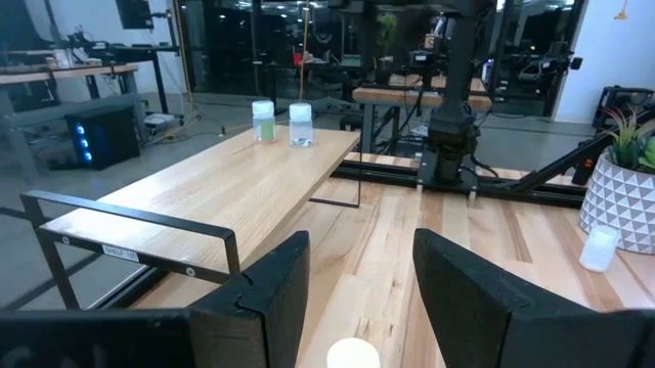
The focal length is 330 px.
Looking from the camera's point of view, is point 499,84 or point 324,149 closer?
point 324,149

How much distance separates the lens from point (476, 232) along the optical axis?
0.565 m

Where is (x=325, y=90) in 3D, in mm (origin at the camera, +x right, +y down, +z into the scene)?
(-57, -1144, 3896)

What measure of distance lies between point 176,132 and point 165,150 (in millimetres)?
525

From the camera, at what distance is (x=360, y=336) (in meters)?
0.365

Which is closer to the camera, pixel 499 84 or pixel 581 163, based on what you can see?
pixel 581 163

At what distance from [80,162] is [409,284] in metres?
3.494

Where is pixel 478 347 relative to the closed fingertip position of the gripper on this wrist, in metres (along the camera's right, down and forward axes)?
(0.020, 0.014, -0.041)

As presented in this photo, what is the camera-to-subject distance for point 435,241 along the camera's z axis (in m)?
0.094

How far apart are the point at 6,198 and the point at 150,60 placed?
2045 mm

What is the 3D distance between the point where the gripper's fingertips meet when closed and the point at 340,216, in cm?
50.2

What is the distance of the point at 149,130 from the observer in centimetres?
364.7

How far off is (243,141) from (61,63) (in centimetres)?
373.2

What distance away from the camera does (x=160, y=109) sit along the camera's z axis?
13.893 ft

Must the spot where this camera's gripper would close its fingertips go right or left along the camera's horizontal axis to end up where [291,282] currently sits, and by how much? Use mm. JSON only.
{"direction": "left", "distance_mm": 19}

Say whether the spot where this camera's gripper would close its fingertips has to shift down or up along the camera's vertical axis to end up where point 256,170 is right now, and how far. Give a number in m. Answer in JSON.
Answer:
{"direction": "up", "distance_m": 0.041}

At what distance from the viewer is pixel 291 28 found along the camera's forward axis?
3.867m

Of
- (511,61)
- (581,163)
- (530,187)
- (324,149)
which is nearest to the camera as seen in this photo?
(324,149)

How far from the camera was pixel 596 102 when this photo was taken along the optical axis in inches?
155.91

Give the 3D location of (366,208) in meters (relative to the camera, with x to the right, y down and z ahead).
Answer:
(0.069, 0.039, 0.637)

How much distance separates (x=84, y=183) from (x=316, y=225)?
2864 mm

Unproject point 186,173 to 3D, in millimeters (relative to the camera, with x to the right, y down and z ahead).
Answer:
(-175, -18, 403)

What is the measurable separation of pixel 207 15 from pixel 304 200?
483.3 centimetres

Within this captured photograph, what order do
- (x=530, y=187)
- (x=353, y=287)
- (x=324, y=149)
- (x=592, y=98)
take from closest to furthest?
(x=353, y=287)
(x=324, y=149)
(x=530, y=187)
(x=592, y=98)

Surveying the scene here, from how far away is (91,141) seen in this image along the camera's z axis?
288.0cm

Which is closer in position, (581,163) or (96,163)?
(581,163)

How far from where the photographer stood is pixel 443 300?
83 mm
